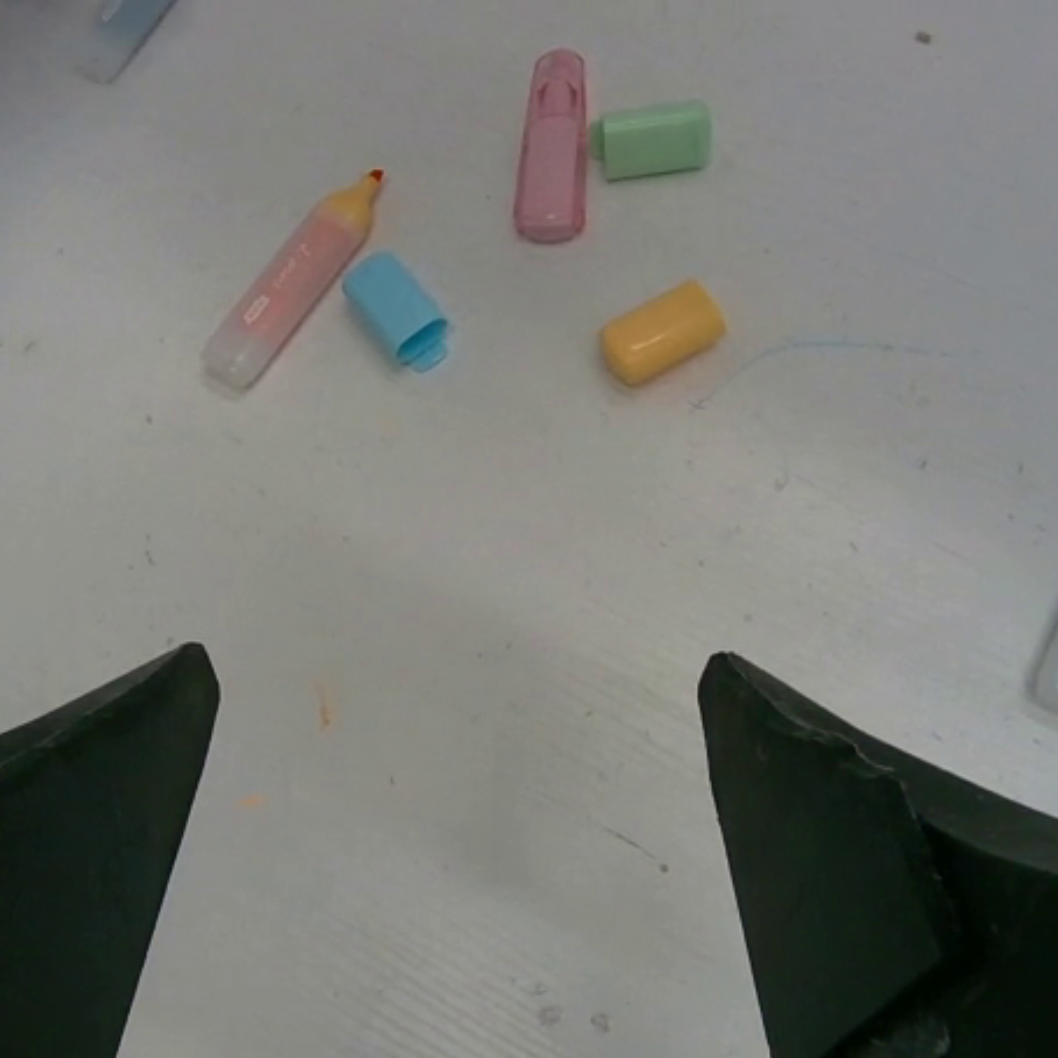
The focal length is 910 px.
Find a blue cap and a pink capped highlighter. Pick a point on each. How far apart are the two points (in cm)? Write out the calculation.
Blue cap: pixel (396, 310), depth: about 32.8 cm
Pink capped highlighter: pixel (552, 145), depth: about 34.5 cm
Difference across the image: about 8.9 cm
Depth difference = 34.5 - 32.8 = 1.7 cm
Distance = sqrt(difference across the image^2 + depth difference^2) = sqrt(8.9^2 + 1.7^2) = 9.1 cm
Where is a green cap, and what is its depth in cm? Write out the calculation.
Position in the image: (654, 138)
Edges: (594, 149), (711, 133)
Span in the image = sqrt((711 - 594)^2 + (149 - 133)^2) = 118 px
Real span: about 4.4 cm
Distance = focal length * real span / span in the image = 910 * 4.4 / 118 = 33.9 cm
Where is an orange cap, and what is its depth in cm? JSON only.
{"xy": [661, 331], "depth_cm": 31.1}
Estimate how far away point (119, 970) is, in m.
0.114
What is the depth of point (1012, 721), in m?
0.276
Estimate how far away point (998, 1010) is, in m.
0.065
